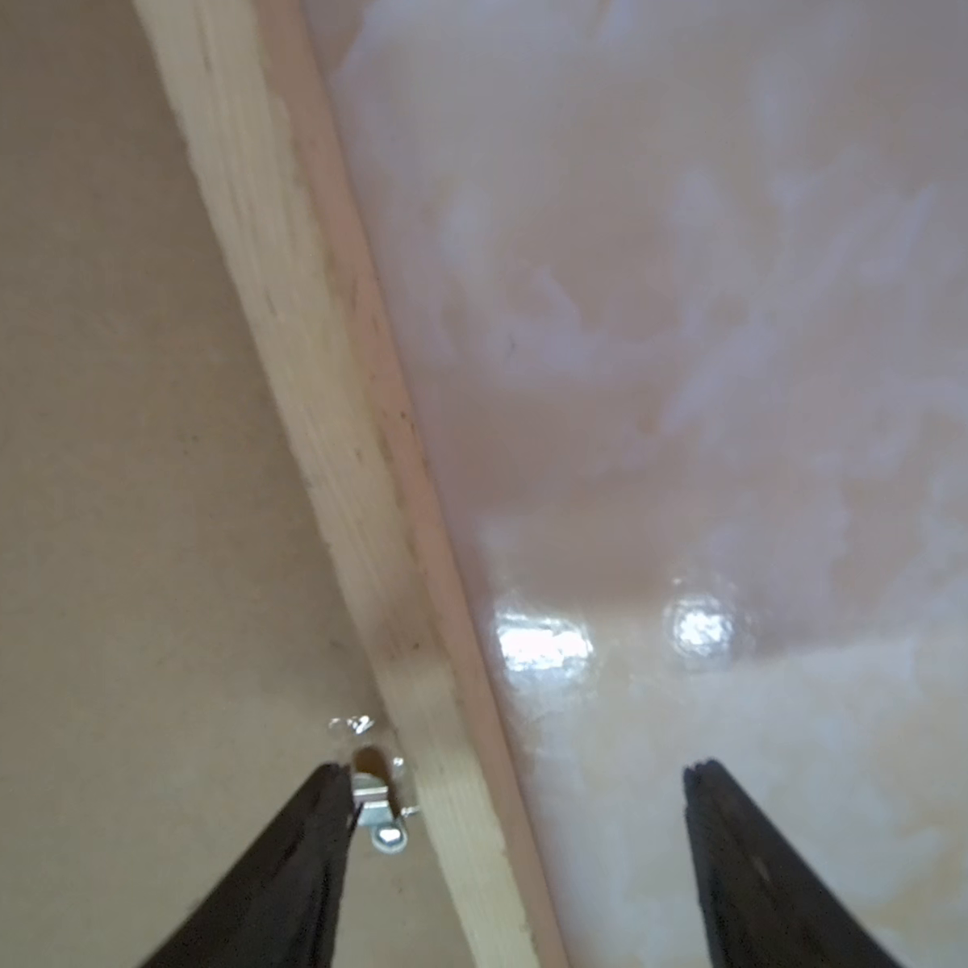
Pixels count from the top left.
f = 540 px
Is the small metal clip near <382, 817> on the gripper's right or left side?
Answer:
Left.
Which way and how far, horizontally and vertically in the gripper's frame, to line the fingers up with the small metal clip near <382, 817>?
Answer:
0.029 metres to the left, then 0.033 metres down.
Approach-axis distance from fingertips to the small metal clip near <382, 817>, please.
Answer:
Roughly 0.019 metres.
